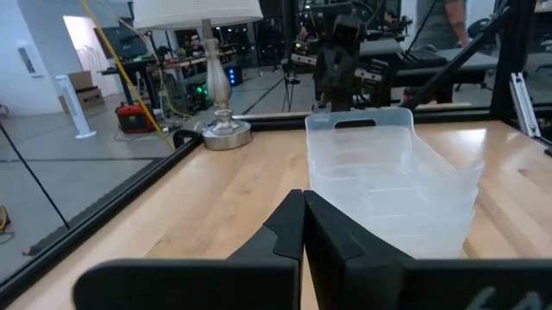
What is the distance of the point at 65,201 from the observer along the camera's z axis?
2382 millimetres

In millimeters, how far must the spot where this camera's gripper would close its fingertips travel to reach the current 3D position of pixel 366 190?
114

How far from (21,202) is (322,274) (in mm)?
3337

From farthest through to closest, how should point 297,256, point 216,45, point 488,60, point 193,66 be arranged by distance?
point 193,66 → point 488,60 → point 216,45 → point 297,256

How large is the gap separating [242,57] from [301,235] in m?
5.134

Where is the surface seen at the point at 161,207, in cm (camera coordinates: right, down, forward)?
(-19.7, 8.3, 47.1)

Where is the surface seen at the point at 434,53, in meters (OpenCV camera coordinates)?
(0.617, -0.413, 1.096)

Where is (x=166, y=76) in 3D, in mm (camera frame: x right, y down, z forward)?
(-1769, -1291, 4384)

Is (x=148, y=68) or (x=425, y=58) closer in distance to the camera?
(x=425, y=58)

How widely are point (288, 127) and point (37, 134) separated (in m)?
5.610

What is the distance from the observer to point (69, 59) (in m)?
5.064

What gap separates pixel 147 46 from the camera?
3.982m

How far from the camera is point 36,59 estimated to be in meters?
4.826

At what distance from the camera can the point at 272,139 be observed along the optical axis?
2.333 ft

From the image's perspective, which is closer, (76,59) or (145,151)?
(145,151)

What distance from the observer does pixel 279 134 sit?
74.9cm

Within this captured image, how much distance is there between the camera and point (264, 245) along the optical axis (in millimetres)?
65

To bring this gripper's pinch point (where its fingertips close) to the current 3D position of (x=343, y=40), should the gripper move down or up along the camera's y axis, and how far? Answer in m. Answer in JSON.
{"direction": "up", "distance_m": 0.233}

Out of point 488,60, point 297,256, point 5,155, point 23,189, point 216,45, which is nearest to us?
point 297,256

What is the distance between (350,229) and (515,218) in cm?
38.4

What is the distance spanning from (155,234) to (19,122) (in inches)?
268.50

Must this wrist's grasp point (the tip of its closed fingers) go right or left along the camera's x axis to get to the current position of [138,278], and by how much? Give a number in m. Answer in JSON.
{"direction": "left", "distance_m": 0.028}

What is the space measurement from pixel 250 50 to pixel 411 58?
4165mm

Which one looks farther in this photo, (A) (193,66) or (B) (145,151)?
(A) (193,66)

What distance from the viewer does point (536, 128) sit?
0.549 metres

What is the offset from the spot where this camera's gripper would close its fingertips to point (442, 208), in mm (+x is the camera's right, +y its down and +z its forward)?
(119, 21, 109)

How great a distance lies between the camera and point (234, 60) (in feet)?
15.872
